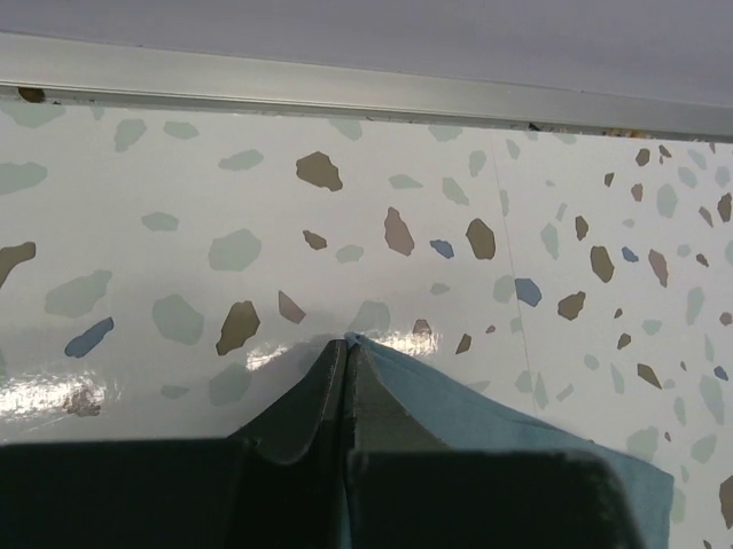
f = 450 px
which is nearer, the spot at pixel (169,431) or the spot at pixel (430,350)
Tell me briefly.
That would be the spot at pixel (169,431).
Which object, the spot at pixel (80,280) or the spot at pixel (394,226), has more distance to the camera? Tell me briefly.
Farther: the spot at pixel (394,226)
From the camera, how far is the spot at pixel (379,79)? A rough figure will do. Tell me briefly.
0.21 metres, roughly.
